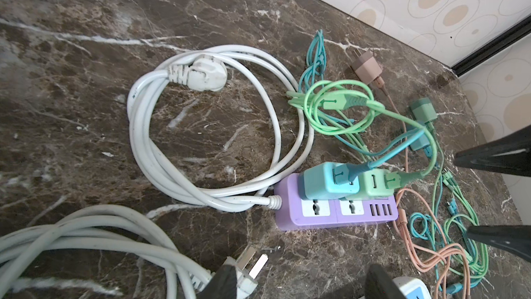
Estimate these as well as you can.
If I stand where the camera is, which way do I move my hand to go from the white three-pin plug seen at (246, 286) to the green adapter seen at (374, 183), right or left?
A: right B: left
A
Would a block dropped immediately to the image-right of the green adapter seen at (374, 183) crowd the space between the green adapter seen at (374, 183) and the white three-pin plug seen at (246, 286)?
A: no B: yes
A
